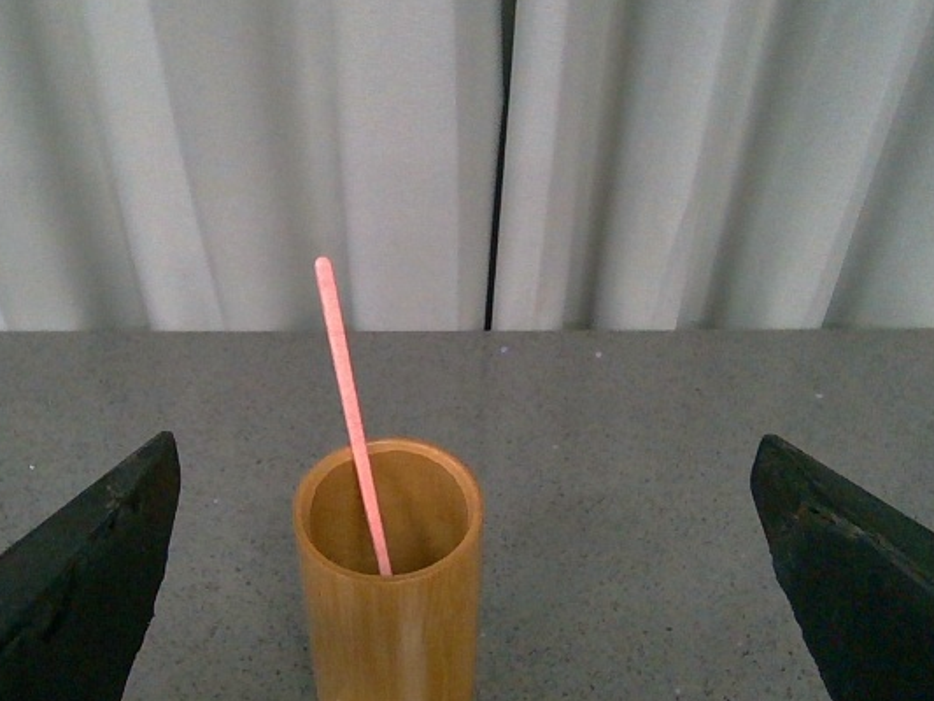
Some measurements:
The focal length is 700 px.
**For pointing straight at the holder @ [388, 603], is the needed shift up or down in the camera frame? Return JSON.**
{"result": "down"}

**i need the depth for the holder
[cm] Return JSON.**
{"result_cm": 26.3}

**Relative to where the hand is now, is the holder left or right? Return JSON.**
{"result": "left"}

